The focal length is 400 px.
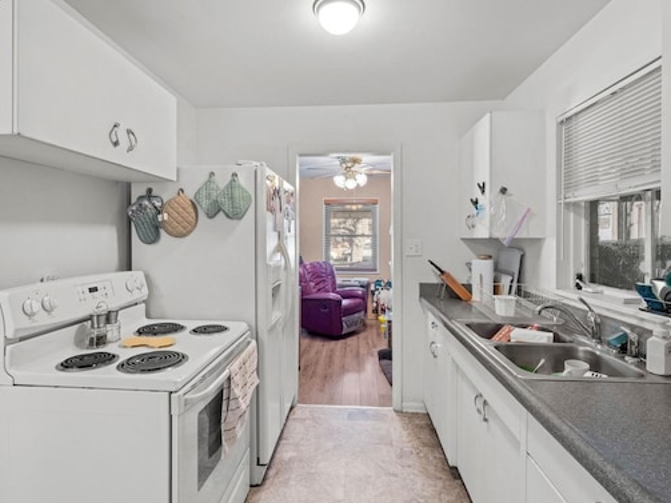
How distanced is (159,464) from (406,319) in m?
2.08

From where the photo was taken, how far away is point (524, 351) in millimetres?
1710

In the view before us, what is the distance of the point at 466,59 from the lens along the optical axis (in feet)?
7.35

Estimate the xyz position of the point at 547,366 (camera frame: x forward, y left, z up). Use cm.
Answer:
(171, -90, -48)

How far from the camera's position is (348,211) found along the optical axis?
679 centimetres

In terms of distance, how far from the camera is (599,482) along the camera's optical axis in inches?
32.7

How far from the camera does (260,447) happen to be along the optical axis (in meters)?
2.10

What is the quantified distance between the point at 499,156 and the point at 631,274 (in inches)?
36.0

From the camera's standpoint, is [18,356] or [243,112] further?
[243,112]

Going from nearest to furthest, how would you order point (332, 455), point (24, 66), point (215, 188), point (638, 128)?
1. point (24, 66)
2. point (638, 128)
3. point (215, 188)
4. point (332, 455)

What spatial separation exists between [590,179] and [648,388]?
1102 mm

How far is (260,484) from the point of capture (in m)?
2.10

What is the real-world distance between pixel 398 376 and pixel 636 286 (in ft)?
5.92

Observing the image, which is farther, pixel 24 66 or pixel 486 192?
pixel 486 192

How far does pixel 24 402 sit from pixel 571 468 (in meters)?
1.56

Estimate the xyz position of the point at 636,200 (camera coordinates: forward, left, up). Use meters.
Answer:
(1.74, -1.31, 0.22)

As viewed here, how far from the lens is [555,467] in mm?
1041

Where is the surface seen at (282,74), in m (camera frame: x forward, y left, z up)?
(2.40, 0.33, 1.10)

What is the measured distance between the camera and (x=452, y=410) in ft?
6.91

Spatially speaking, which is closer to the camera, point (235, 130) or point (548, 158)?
point (548, 158)

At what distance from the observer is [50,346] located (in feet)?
4.64

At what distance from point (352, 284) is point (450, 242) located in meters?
3.17

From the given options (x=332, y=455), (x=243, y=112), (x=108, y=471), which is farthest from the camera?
(x=243, y=112)
